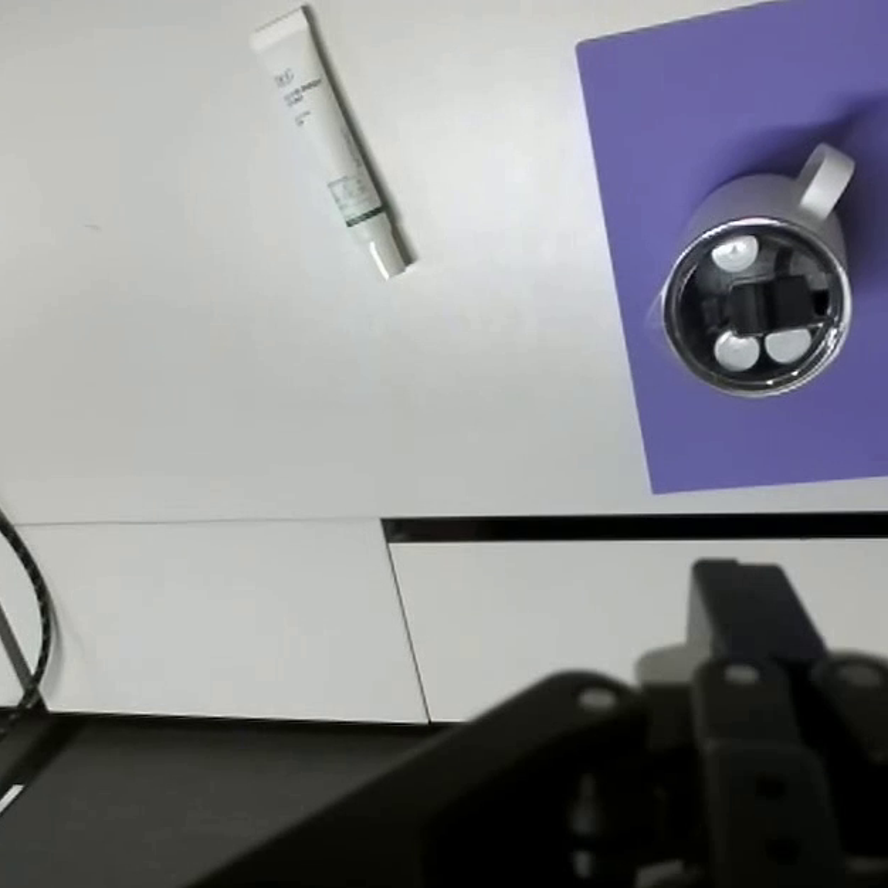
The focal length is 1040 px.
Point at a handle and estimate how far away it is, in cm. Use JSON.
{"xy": [824, 179], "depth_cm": 46.0}
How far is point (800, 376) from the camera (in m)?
0.49
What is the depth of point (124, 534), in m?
0.75
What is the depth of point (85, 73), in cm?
58.9
